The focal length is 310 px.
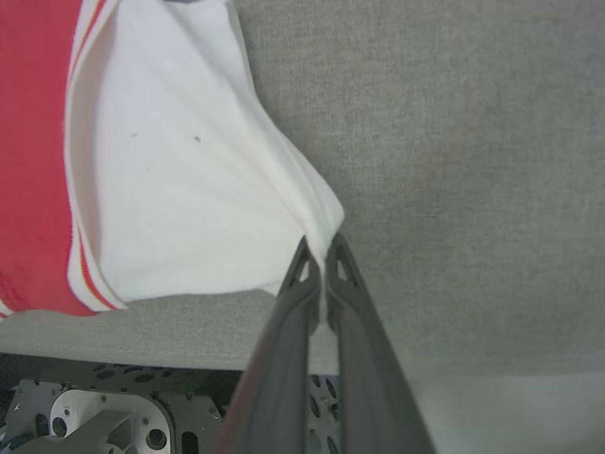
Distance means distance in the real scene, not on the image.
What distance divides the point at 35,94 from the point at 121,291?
110 millimetres

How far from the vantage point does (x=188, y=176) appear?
15.1 cm

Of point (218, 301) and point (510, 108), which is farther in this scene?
point (218, 301)

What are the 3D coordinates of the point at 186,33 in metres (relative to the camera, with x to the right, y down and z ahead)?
(-0.051, -0.085, 0.136)

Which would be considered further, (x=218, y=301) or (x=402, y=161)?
(x=218, y=301)

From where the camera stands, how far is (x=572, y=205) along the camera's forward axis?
130 millimetres

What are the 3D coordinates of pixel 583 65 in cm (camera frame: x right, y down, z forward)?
(12.3, -7.1, 12.2)

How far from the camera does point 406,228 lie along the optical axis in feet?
0.460

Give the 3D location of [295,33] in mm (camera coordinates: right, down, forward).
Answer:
(-3, -85, 133)

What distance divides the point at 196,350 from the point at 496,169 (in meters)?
0.178

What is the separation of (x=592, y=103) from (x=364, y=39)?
0.104 meters

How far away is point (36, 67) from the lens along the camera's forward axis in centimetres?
15.6

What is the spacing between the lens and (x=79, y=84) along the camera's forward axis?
14.9 cm

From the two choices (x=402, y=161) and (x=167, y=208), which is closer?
(x=402, y=161)

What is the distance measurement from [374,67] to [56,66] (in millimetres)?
156

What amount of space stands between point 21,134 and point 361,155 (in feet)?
0.580

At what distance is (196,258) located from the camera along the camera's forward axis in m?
0.158

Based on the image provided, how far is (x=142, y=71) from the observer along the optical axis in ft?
0.485

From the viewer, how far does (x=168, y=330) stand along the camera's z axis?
17.4 centimetres

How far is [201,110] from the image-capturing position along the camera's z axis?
0.465 feet

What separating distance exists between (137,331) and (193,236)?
69 millimetres
